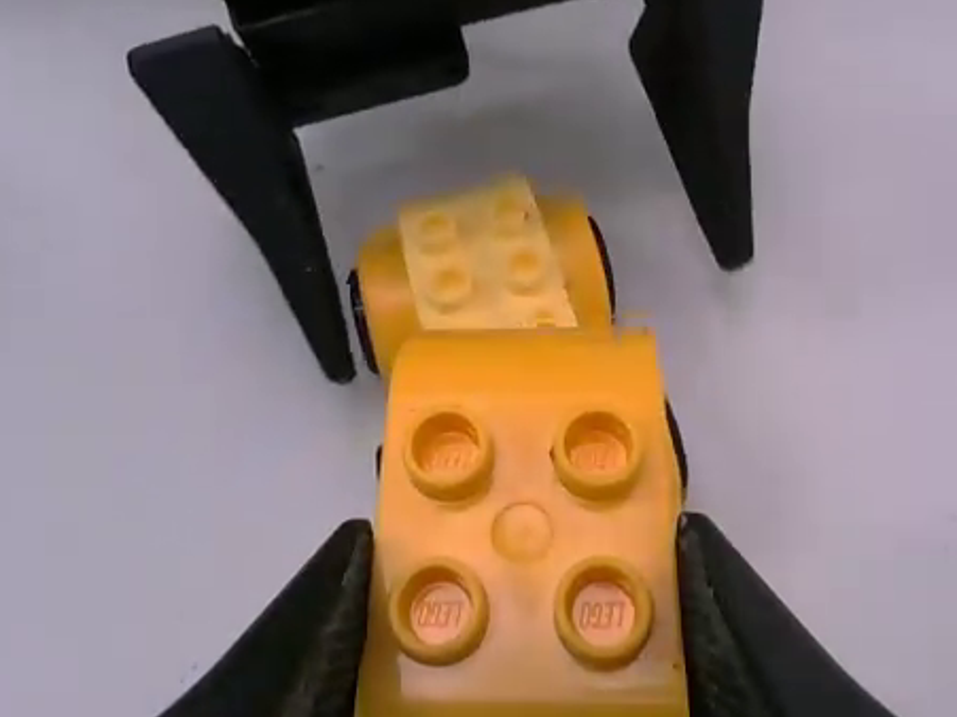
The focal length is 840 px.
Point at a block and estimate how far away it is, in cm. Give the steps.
Pixel: (523, 599)
Edges: (376, 543), (673, 543)
Size in the image = 673 − 376 = 297 px
True size ≈ 3.1 cm
Depth = focal length × true size ÷ size in the image = 840 × 3.1 ÷ 297 = 8.8 cm
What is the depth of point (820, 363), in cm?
20.5
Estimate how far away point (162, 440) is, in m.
0.202
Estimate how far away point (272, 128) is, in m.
0.174
